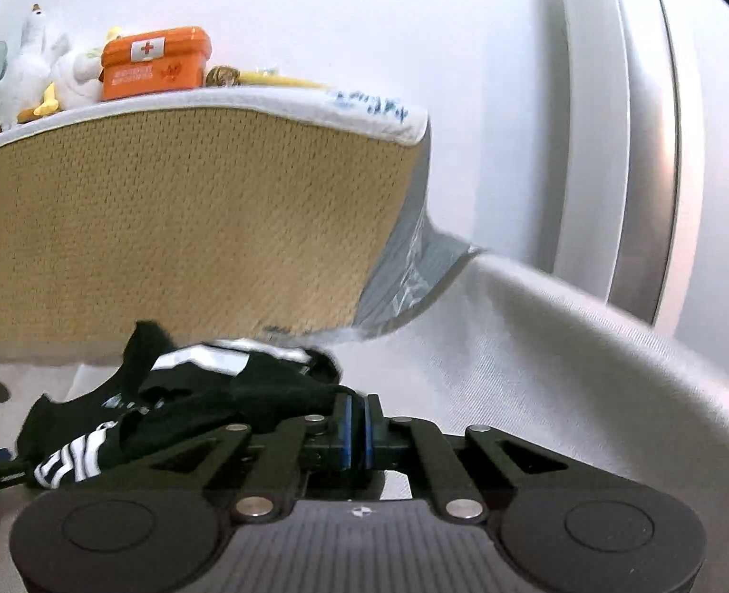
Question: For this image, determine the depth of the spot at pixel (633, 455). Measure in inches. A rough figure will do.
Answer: ~10 in.

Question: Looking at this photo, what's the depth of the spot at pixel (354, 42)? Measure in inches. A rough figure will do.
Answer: ~26 in.

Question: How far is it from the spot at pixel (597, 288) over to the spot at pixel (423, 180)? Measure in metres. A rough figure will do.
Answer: ~0.50 m.

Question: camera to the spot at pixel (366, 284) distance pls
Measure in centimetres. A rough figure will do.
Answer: ~65 cm.

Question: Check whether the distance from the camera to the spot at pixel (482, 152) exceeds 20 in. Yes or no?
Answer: Yes.

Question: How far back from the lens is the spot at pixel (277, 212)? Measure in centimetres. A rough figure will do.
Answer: ~58 cm.

